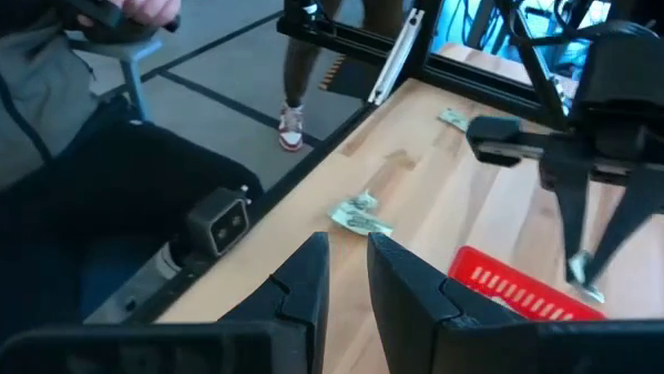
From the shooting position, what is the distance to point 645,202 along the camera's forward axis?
21.0 cm

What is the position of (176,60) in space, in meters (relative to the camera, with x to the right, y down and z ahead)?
(-0.975, -0.792, 2.240)

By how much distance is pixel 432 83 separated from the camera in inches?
23.26

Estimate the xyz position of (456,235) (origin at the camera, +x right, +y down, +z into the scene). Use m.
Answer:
(0.129, 0.051, 0.379)

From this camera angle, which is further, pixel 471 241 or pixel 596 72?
pixel 471 241

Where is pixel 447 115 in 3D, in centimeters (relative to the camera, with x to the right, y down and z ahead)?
(16.8, -10.4, 53.4)

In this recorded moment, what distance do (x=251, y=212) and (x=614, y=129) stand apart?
303 mm

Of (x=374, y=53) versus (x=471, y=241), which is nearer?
(x=471, y=241)

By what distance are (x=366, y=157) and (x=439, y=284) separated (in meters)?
0.39

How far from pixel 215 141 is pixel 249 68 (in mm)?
725

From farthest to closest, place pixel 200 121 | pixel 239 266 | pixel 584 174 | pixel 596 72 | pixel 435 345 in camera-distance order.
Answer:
pixel 200 121 → pixel 239 266 → pixel 584 174 → pixel 596 72 → pixel 435 345

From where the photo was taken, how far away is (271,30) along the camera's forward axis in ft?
8.62

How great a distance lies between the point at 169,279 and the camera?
317 millimetres

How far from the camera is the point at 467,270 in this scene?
0.998 ft

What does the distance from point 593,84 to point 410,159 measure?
263 mm

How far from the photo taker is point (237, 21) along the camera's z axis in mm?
2707

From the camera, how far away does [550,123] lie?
52.9cm

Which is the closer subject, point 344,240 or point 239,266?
point 239,266

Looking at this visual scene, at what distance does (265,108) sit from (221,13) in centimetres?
136.1

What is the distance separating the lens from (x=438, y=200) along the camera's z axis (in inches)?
16.27

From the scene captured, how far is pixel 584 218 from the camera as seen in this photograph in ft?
0.75

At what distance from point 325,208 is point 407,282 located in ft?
1.05

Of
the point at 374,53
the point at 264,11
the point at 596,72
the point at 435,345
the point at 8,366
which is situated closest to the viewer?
the point at 8,366
